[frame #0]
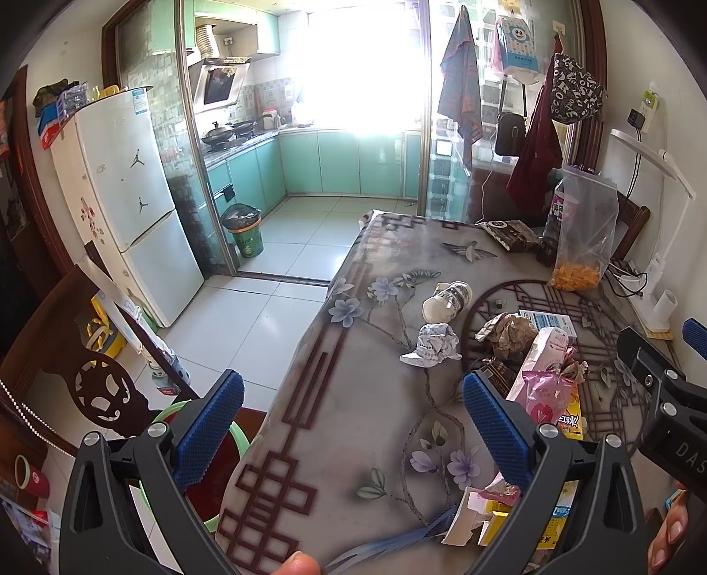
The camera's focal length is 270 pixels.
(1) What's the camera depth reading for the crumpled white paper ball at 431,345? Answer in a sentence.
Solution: The estimated depth of the crumpled white paper ball at 431,345 from the camera is 0.342m.
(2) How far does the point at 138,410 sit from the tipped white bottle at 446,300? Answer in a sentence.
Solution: The vector from the tipped white bottle at 446,300 to the point at 138,410 has a length of 0.731m.
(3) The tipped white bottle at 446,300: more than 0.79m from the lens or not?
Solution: No.
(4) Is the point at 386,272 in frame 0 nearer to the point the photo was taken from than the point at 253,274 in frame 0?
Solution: Yes.
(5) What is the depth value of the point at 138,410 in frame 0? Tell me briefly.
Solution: The depth of the point at 138,410 in frame 0 is 0.467m.
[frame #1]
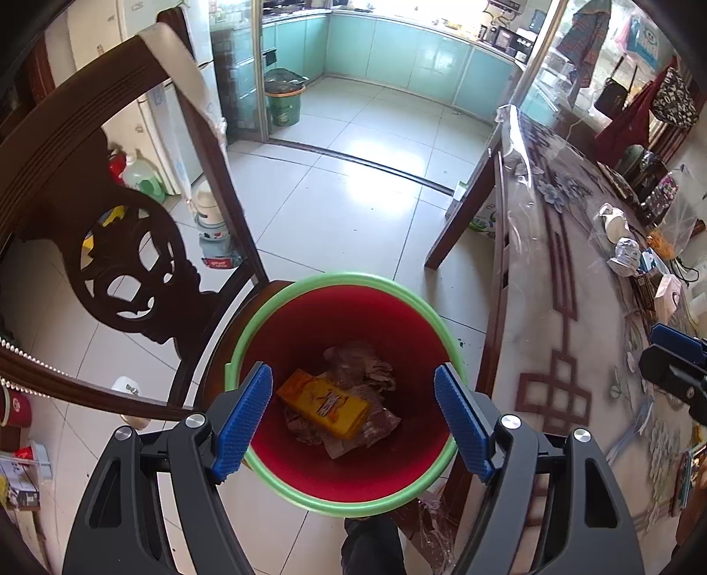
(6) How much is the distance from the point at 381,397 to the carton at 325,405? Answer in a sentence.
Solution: From the point at 381,397 to the carton at 325,405 it is 0.107m.
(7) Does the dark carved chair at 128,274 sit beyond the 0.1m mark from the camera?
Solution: Yes.
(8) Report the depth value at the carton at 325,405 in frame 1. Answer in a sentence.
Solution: The camera sees the carton at 325,405 in frame 1 at a depth of 0.348m.
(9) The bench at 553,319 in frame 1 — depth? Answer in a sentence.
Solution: The photo places the bench at 553,319 in frame 1 at a depth of 0.216m.
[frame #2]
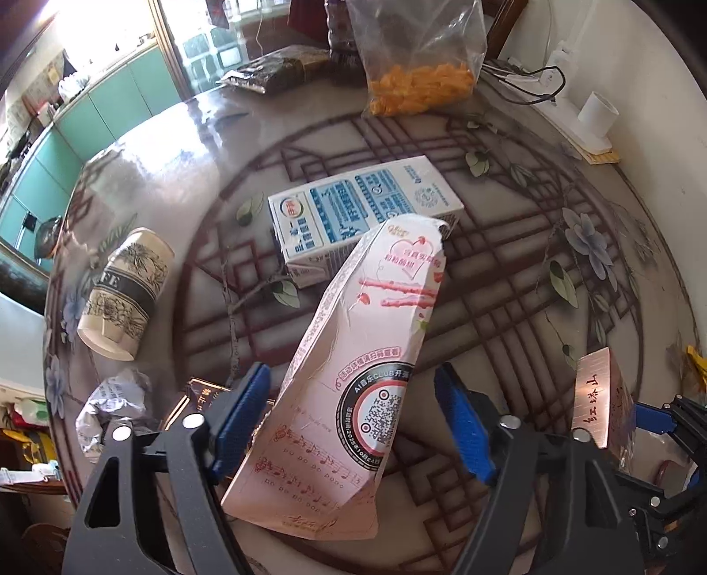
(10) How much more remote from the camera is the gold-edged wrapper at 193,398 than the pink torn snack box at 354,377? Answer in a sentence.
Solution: The difference in camera distance, the gold-edged wrapper at 193,398 minus the pink torn snack box at 354,377, is 0.031m.
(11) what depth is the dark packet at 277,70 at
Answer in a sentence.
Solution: The dark packet at 277,70 lies at roughly 0.236m from the camera.
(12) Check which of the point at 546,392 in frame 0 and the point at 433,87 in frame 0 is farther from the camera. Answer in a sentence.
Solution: Of the point at 546,392 in frame 0 and the point at 433,87 in frame 0, the more remote from the camera is the point at 433,87 in frame 0.
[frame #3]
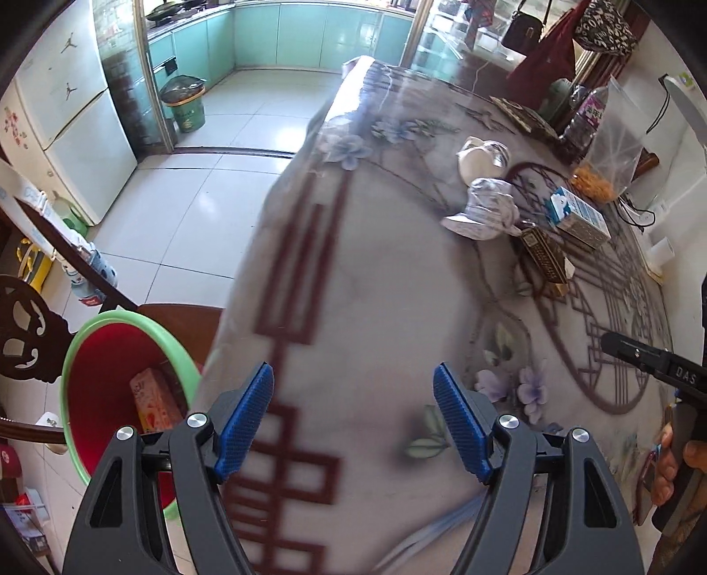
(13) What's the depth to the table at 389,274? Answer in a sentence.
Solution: The camera sees the table at 389,274 at a depth of 0.213m.
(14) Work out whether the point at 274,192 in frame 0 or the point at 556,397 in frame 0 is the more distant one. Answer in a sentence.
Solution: Between the point at 274,192 in frame 0 and the point at 556,397 in frame 0, the one lying at greater depth is the point at 274,192 in frame 0.
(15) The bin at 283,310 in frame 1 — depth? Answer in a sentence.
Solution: The camera is separated from the bin at 283,310 in frame 1 by 0.281m.
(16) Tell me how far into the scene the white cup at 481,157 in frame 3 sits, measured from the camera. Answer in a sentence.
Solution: Relative to the camera, the white cup at 481,157 in frame 3 sits at a depth of 0.246m.
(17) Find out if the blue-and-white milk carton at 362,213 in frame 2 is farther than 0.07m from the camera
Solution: Yes.
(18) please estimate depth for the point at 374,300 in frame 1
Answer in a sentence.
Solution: The camera sees the point at 374,300 in frame 1 at a depth of 0.303m.
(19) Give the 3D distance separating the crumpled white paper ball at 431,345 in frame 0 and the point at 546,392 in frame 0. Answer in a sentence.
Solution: The crumpled white paper ball at 431,345 in frame 0 and the point at 546,392 in frame 0 sit about 0.162m from each other.
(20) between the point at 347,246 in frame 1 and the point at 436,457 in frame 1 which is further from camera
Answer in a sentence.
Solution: Looking at the point at 347,246 in frame 1 and the point at 436,457 in frame 1, the one further back is the point at 347,246 in frame 1.
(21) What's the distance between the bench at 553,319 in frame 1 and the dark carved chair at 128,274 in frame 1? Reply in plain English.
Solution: Straight-line distance, the bench at 553,319 in frame 1 to the dark carved chair at 128,274 in frame 1: 0.472m.
